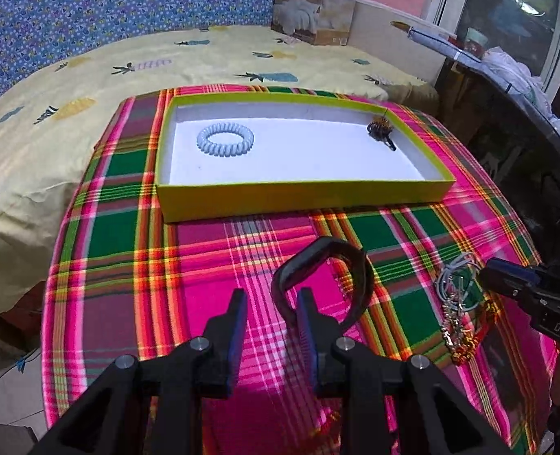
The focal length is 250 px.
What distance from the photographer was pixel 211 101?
240mm

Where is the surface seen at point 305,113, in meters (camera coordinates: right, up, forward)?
(0.032, 0.138, 0.281)

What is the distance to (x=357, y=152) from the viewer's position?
0.260 meters

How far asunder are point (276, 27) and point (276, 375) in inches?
66.93

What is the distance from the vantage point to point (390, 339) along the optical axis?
0.137 meters

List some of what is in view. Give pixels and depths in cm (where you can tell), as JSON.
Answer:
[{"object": "pale spiral hair tie", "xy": [226, 138]}, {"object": "cardboard package", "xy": [315, 4]}, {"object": "pineapple-print bed", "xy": [71, 86]}, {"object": "yellow-green box", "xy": [307, 195], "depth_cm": 17.5}, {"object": "plaid cloth", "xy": [201, 261], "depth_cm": 15.0}, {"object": "dark ornament", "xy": [382, 132], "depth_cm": 28.4}]

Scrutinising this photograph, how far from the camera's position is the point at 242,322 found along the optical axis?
9.9 centimetres

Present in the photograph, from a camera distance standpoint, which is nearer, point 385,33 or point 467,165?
point 467,165

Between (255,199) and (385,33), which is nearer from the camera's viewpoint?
(255,199)

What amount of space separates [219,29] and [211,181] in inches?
52.23

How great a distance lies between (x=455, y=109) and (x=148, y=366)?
3.715 feet

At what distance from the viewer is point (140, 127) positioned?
0.752 ft

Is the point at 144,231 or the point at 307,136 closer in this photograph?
the point at 144,231

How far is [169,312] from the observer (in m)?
0.125

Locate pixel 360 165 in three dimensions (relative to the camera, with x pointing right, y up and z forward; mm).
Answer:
(84, 63, 244)

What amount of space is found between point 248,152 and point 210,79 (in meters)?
0.440

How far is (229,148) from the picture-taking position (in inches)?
8.39

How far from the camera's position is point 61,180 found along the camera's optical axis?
0.267 meters
